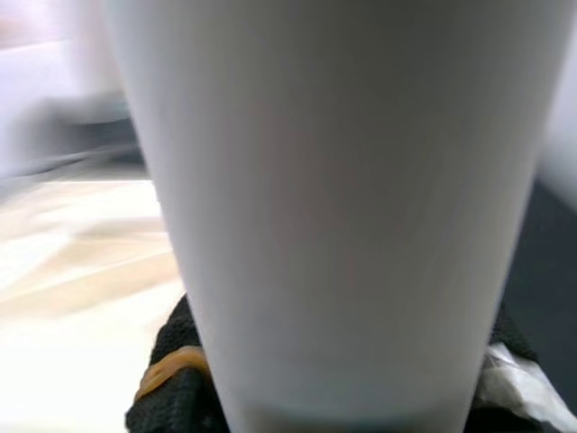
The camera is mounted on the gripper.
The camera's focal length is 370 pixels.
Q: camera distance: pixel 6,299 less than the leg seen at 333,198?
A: nope
